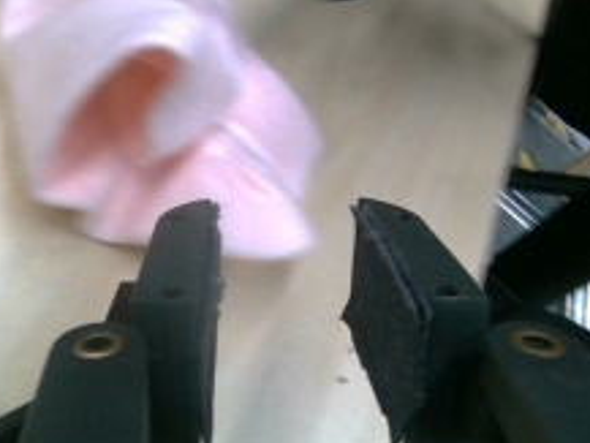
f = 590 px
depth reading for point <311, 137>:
18 centimetres
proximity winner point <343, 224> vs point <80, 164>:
Point <80, 164>
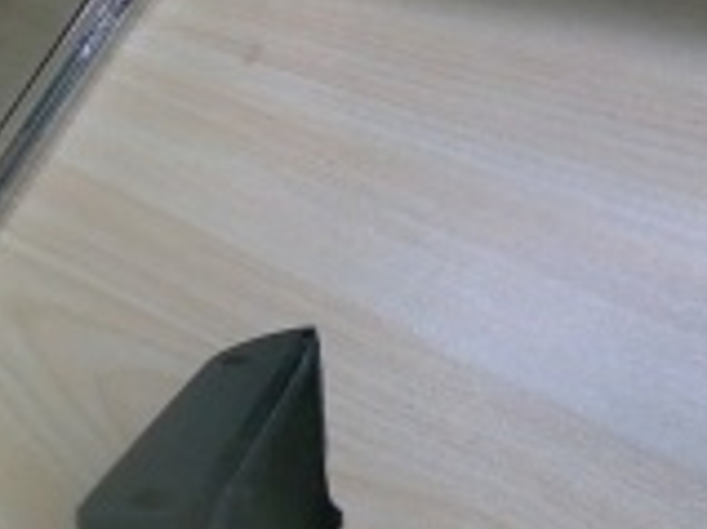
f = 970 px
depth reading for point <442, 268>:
17 centimetres
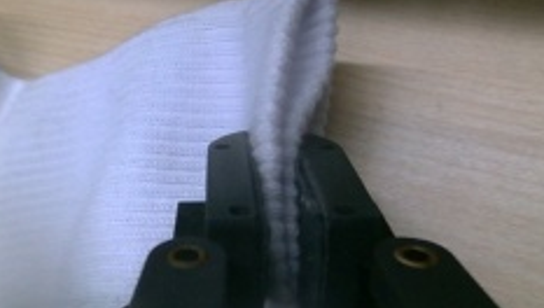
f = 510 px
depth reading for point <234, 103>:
11 centimetres
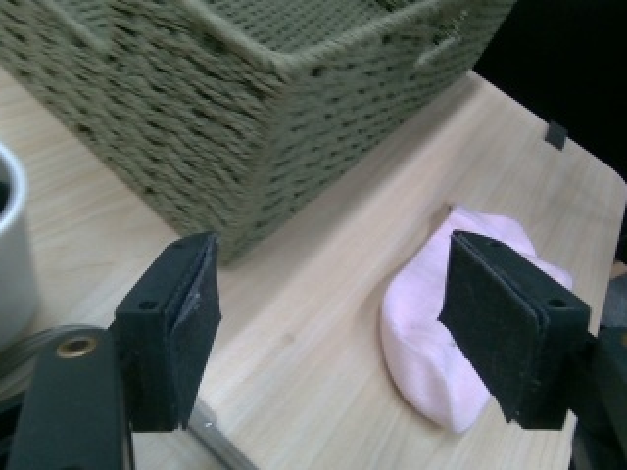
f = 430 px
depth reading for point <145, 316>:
7 centimetres
